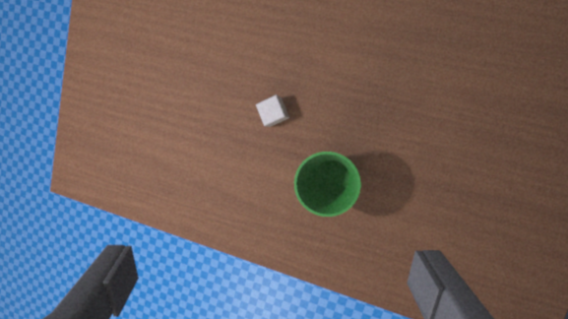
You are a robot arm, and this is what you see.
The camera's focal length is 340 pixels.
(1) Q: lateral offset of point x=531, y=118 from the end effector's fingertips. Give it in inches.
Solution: 12.1in right
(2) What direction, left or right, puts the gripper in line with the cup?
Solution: Right
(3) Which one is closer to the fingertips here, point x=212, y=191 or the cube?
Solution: The cube
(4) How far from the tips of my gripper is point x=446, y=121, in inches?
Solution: 15.7in
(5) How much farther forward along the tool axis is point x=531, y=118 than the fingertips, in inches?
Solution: 12.2in
